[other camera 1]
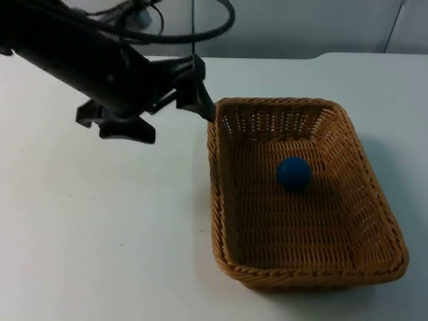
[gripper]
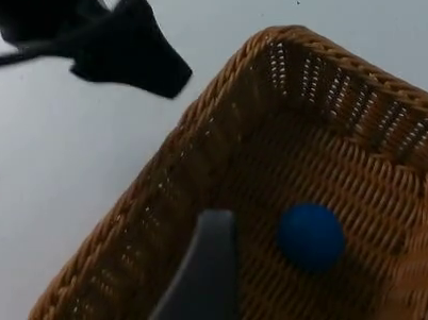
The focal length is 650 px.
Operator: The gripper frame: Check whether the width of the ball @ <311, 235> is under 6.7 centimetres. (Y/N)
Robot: Y
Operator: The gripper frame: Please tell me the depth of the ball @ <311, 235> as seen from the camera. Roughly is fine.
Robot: ~43 centimetres
